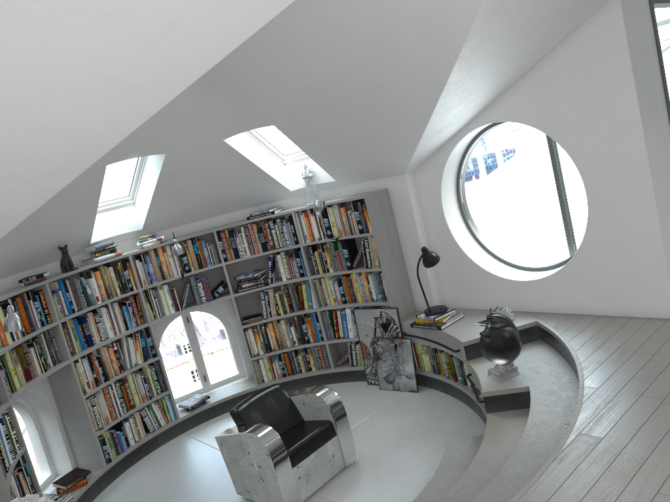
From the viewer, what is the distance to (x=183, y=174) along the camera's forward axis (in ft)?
19.2

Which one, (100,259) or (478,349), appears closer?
(478,349)

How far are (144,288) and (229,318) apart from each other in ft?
3.83

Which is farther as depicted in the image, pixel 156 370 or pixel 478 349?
pixel 156 370

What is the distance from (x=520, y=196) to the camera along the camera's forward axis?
2444 cm

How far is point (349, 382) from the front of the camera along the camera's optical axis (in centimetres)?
657

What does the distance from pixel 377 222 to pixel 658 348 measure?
280cm

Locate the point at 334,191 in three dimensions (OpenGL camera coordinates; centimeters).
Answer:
(0, 47, -652)

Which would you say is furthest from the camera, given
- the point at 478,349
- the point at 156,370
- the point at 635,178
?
the point at 156,370

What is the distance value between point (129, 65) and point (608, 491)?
9.17 feet

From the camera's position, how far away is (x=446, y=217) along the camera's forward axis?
581 centimetres

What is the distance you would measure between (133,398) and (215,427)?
3.05ft

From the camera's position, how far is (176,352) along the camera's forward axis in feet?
103

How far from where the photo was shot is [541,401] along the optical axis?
13.3 feet

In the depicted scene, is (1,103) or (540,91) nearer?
(1,103)

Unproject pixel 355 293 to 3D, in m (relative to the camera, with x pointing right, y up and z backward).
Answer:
(0.23, -0.66, -6.38)

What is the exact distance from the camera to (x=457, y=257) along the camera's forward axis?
5825mm

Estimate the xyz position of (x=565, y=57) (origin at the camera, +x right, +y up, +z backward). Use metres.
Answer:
(1.79, 1.37, -4.50)

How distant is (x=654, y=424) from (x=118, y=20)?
3247 millimetres

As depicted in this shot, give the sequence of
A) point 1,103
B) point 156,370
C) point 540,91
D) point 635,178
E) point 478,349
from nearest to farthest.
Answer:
point 1,103, point 635,178, point 540,91, point 478,349, point 156,370

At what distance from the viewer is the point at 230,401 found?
21.7 ft

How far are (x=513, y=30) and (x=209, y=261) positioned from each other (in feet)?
13.4

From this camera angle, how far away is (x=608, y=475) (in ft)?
9.29
